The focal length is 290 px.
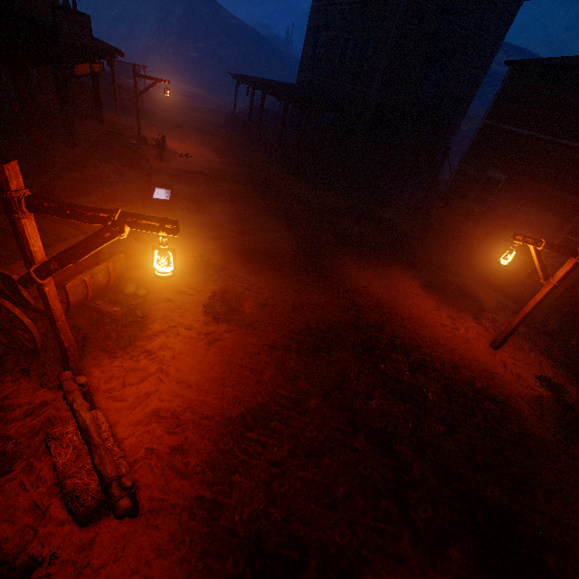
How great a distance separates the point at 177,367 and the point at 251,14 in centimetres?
10284

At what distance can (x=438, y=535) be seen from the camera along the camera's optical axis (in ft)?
13.5

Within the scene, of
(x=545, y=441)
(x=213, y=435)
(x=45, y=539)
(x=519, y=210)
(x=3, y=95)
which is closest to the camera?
(x=45, y=539)

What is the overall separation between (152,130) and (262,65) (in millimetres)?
43904

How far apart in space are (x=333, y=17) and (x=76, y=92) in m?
16.2

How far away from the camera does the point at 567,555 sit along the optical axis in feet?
14.0

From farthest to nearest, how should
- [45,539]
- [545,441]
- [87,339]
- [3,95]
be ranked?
[3,95]
[545,441]
[87,339]
[45,539]

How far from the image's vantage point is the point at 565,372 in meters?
7.88

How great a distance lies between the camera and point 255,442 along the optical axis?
4.53 metres

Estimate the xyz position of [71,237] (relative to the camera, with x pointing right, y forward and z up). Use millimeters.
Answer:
(-4089, 5418, 974)

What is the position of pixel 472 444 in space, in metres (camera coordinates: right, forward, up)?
(3.42, 5.40, -2.90)

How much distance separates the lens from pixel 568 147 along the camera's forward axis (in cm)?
1063

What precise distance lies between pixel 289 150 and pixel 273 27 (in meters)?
75.5

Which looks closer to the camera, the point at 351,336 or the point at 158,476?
the point at 158,476

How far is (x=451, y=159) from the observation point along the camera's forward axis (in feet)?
106

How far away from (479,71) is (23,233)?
2460 cm

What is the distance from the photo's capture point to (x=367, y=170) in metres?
19.1

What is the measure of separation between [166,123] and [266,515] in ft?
78.0

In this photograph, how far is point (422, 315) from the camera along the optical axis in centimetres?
848

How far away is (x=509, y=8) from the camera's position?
16.3m

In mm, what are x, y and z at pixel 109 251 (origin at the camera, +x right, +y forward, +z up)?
(-4037, 6508, 844)

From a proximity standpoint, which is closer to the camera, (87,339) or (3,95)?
(87,339)
